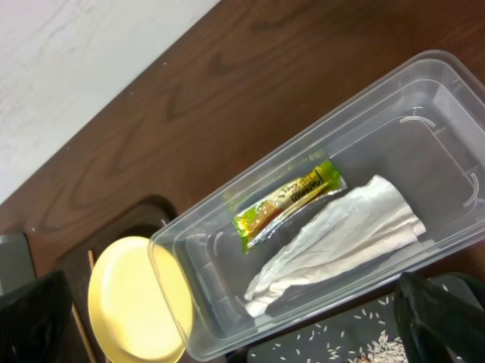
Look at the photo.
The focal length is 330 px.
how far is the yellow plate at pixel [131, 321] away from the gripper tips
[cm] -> 43.8 cm
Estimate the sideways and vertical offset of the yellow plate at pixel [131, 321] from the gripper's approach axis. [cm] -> left: 14.2 cm, down: 31.2 cm
